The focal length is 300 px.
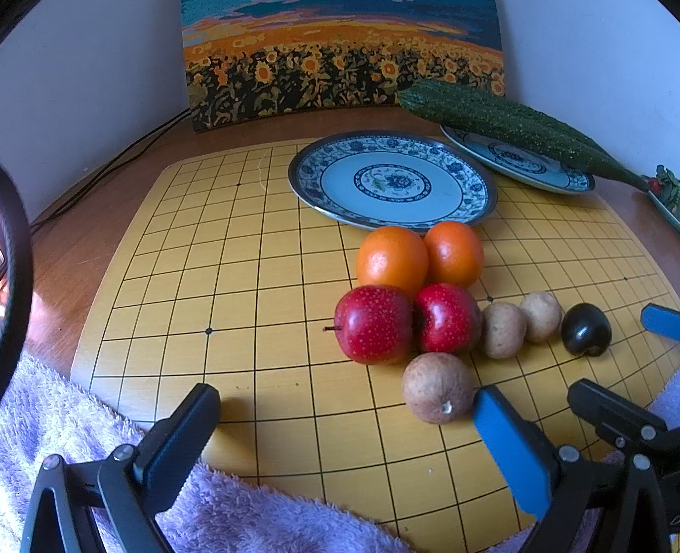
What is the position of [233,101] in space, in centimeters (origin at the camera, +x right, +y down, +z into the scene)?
(-13.9, -23.3, 33.3)

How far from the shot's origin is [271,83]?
0.334 metres

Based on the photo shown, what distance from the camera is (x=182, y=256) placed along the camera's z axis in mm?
170

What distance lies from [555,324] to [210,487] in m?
0.158

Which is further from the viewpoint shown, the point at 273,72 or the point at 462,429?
the point at 273,72

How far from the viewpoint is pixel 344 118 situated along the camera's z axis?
0.341 meters

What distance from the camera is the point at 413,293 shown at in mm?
126

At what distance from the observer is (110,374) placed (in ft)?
0.378

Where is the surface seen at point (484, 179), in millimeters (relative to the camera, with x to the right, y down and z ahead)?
(109, -76, 203)

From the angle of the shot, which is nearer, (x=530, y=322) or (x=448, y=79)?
(x=530, y=322)

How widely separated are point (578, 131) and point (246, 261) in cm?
36.3

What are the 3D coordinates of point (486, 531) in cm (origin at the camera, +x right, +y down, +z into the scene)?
(5.3, 9.1, 7.0)

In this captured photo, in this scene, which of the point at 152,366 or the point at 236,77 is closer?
the point at 152,366

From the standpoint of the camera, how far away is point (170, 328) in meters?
0.135

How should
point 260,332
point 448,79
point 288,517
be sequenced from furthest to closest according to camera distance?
1. point 448,79
2. point 260,332
3. point 288,517

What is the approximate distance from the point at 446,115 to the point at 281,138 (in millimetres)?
170

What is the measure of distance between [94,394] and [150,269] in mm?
85

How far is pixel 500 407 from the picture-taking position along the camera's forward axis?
8.0 cm

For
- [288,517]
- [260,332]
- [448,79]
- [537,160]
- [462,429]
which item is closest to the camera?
[288,517]

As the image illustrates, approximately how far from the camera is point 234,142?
0.995 ft

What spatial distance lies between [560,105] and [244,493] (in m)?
0.672

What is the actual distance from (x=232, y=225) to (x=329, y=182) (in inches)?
2.93

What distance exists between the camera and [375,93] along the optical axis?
368 millimetres
